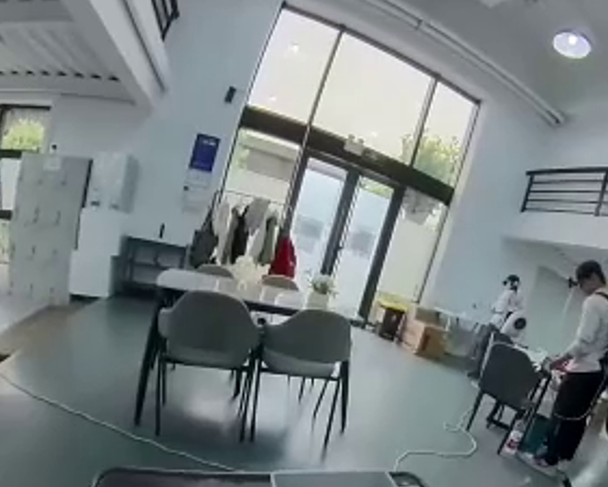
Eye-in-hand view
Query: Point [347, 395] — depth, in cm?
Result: 183.7 centimetres
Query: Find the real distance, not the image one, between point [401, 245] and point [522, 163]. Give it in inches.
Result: 104.1 inches
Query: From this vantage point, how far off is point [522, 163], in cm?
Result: 514.4 centimetres
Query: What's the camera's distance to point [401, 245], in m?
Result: 5.142 metres
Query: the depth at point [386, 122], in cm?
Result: 505.2 centimetres
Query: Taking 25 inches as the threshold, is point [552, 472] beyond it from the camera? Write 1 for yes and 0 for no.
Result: 1
